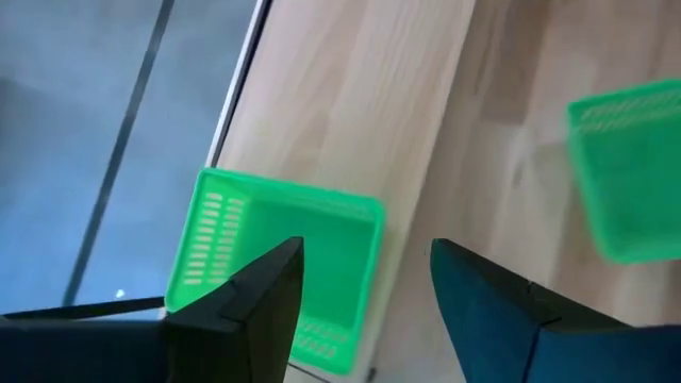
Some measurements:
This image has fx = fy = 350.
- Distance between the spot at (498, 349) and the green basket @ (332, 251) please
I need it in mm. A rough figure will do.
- Roughly 222 millimetres
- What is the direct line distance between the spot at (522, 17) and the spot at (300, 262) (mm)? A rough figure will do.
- Roughly 337 millimetres
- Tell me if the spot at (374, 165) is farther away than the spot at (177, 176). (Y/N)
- N
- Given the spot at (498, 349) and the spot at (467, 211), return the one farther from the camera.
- The spot at (467, 211)
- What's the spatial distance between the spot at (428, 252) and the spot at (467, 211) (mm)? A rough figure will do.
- Roughly 50 millimetres
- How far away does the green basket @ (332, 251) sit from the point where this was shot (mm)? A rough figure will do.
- Roughly 288 millimetres
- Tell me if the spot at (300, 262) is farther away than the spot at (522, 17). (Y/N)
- N
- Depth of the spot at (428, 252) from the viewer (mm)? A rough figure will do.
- Roughly 307 millimetres
